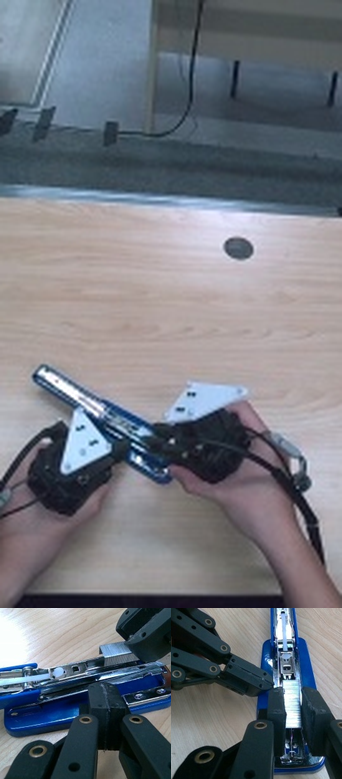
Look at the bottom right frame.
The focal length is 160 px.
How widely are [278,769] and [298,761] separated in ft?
0.05

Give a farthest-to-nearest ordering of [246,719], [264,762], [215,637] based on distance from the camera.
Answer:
[246,719]
[215,637]
[264,762]

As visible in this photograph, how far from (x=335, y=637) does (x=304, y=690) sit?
0.12 meters

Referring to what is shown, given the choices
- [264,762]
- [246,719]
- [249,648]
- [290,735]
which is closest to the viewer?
[264,762]

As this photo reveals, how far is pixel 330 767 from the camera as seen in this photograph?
2.60 inches

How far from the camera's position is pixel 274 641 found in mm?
148

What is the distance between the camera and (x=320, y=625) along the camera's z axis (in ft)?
0.62

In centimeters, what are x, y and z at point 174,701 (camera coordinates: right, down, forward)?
(-8.1, 0.9, 17.3)

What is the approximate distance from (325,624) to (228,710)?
0.15 m

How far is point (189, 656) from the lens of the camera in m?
0.11

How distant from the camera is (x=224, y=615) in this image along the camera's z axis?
220 millimetres

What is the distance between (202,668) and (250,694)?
0.04 m

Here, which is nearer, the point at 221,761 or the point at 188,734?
the point at 221,761

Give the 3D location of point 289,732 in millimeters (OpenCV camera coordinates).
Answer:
(21, 25, 100)

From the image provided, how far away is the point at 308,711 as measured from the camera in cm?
7.8

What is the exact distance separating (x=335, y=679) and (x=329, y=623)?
0.08 meters

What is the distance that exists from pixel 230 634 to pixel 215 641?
0.293 feet

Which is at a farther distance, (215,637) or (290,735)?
(215,637)

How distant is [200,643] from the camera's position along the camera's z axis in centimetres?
12.1

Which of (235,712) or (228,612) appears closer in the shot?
(235,712)

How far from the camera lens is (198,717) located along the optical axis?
161mm

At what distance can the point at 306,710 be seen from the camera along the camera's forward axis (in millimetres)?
82

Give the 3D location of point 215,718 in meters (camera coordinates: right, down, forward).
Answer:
(-0.038, 0.023, 0.158)
